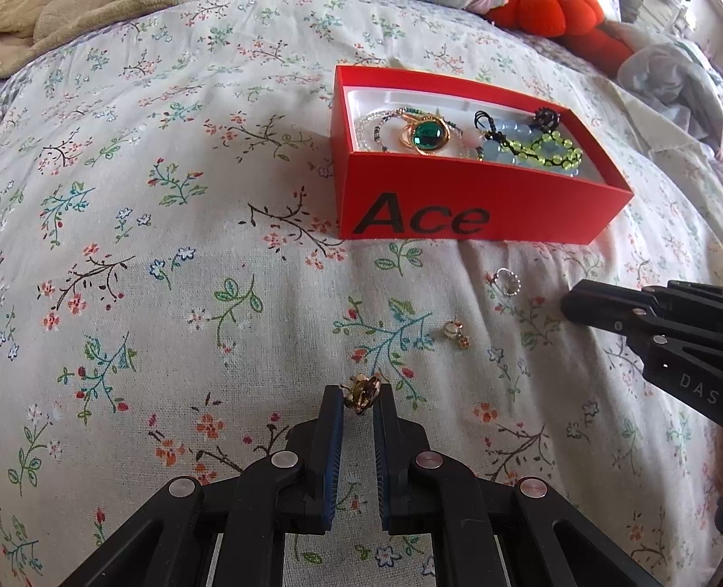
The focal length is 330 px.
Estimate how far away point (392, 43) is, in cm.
32.0
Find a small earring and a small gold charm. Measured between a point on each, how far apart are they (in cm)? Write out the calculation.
Small earring: at (453, 328), depth ~ 15.5 cm
Small gold charm: at (362, 394), depth ~ 12.1 cm
Difference across the image ~ 4.8 cm
Depth difference = 15.5 - 12.1 = 3.4 cm
Total distance = sqrt(difference across the image**2 + depth difference**2) = sqrt(4.8**2 + 3.4**2) = 5.9 cm
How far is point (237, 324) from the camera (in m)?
0.136
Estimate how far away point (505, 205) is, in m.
0.157
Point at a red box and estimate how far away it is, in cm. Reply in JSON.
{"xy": [445, 196], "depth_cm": 15.0}
